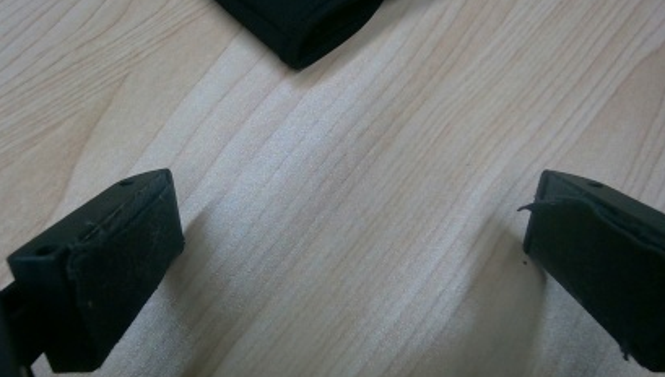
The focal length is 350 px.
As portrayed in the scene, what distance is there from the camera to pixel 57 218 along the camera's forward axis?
0.097m

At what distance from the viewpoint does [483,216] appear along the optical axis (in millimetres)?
100

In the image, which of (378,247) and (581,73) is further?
(581,73)

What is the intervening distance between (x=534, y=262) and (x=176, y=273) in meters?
0.096

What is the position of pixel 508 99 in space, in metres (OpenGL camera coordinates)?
(0.057, 0.029, -0.115)

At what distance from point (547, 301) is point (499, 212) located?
26 mm

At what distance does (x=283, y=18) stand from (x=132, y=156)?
63 mm

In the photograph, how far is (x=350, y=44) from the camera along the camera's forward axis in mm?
123

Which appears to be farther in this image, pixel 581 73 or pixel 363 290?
pixel 581 73

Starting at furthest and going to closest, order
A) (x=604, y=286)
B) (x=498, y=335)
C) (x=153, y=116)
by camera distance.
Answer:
(x=153, y=116) → (x=498, y=335) → (x=604, y=286)

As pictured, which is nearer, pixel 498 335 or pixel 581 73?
pixel 498 335

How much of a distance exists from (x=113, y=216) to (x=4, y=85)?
0.310 ft

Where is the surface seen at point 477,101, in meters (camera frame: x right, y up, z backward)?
(0.047, 0.028, -0.115)

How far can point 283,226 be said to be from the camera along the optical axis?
9.8 centimetres

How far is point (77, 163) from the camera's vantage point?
10.4cm

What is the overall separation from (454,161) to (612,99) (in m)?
0.060

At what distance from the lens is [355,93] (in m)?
0.115

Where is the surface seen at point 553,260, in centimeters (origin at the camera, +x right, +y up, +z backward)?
(4.9, -1.6, -7.8)

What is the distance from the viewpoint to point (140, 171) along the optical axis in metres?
0.103

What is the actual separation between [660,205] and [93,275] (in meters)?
0.142

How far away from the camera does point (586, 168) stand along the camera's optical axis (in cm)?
10.7

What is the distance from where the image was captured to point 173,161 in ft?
0.344

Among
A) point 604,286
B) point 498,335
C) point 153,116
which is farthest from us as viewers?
point 153,116
